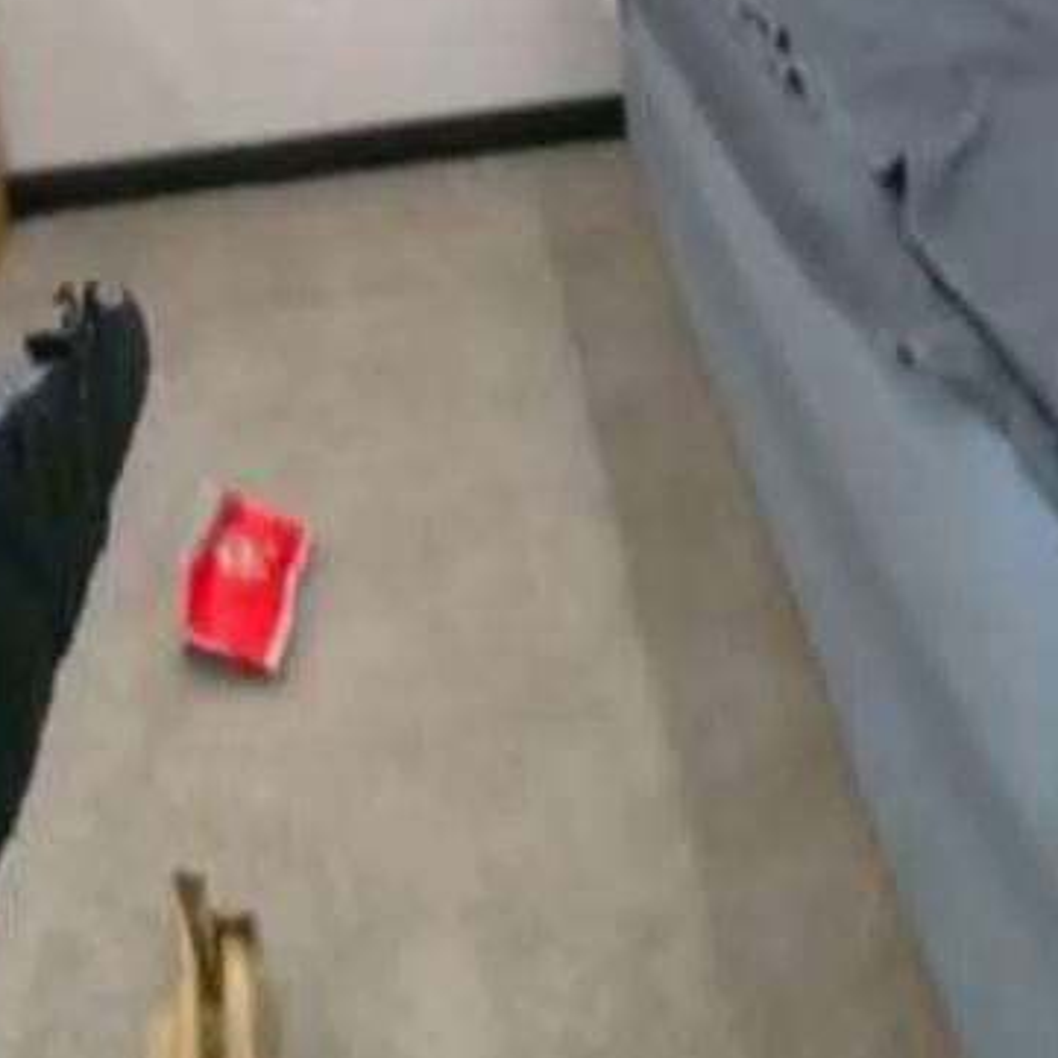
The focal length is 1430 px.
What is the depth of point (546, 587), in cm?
114.9
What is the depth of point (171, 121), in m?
1.872
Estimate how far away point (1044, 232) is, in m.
0.742
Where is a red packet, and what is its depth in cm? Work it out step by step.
Pixel: (247, 584)
Edges: (187, 573), (298, 598)
Size in the image = √((298 - 187)² + (598 - 573)²) = 114 px
True size ≈ 8.9 cm
Distance = focal length · true size / size in the image = 1430 · 8.9 / 114 = 111.6 cm
